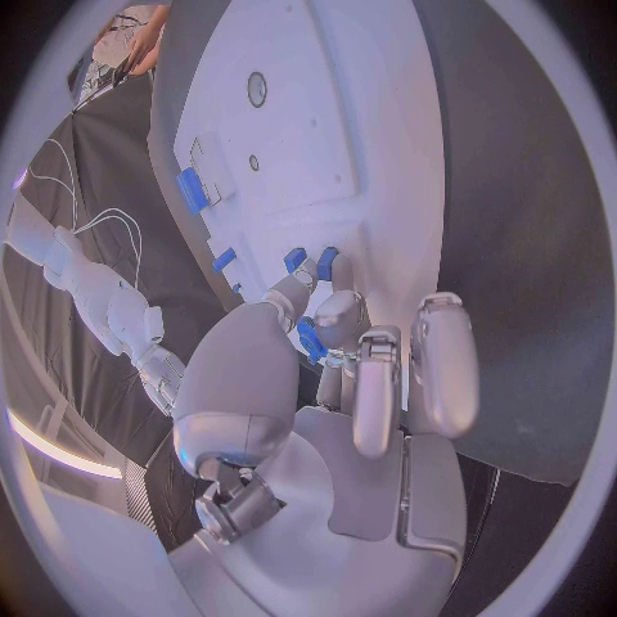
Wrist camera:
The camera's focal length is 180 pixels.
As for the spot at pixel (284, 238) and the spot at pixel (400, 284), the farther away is the spot at pixel (284, 238).
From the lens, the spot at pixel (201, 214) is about 293mm away.
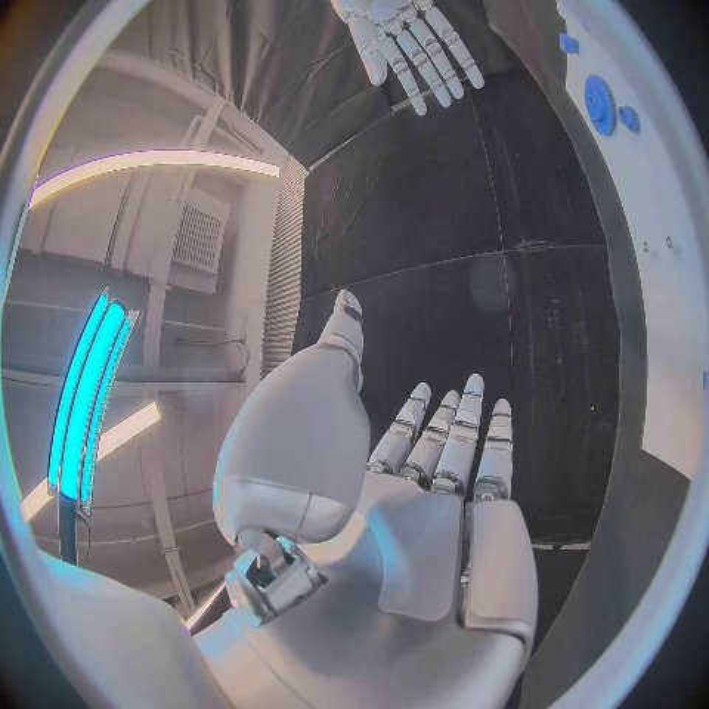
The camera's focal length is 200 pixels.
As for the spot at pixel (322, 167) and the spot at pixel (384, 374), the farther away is the spot at pixel (322, 167).
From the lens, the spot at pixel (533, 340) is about 441mm away.
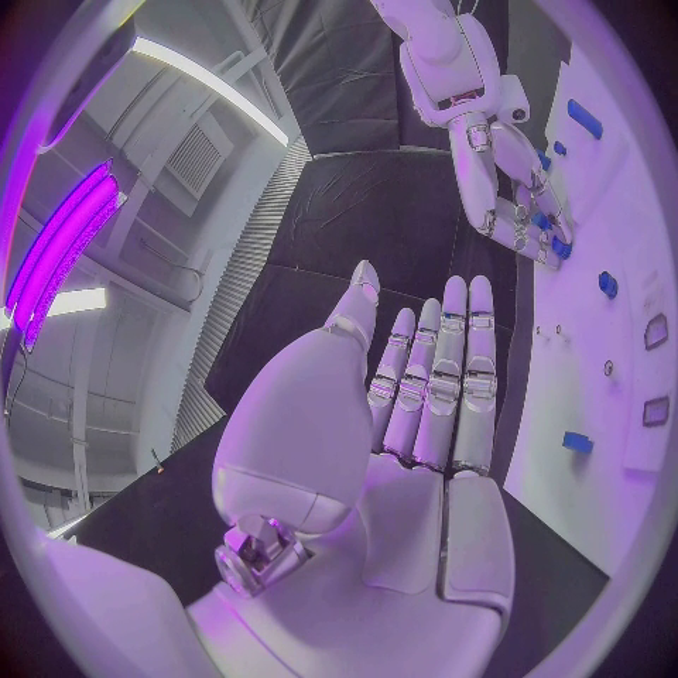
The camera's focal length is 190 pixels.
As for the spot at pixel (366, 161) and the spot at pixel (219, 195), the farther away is the spot at pixel (219, 195).
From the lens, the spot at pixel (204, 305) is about 1283mm away.
